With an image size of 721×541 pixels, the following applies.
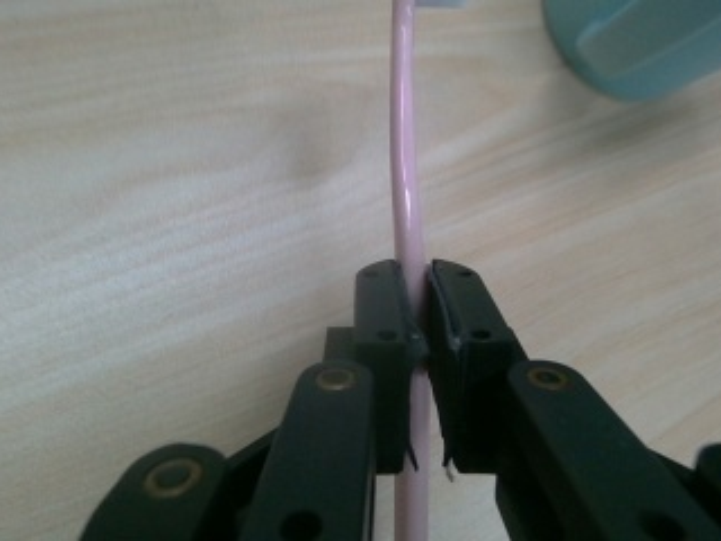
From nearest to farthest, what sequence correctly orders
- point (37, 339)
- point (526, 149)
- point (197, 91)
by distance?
point (37, 339)
point (197, 91)
point (526, 149)

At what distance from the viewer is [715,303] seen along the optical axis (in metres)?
0.193

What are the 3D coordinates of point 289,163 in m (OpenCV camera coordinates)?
(-0.021, -0.032, 0.149)

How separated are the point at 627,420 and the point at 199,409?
14.4cm

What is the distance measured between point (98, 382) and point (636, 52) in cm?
16.9

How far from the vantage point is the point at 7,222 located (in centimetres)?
12.4

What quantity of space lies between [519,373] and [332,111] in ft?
0.363

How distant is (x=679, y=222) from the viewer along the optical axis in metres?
0.194

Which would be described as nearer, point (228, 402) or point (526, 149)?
point (228, 402)

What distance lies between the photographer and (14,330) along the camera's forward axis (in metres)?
0.121

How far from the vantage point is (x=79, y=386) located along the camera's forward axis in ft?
0.403

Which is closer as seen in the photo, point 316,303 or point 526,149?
point 316,303

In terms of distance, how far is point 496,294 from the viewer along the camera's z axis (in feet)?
0.536

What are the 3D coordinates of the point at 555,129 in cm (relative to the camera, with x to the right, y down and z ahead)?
(7.3, -5.3, 18.2)

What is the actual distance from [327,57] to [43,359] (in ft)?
0.391

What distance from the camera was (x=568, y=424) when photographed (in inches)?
2.41

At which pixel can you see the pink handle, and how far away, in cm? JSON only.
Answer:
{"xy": [406, 136], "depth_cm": 9.4}

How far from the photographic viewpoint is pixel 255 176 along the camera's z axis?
145 mm
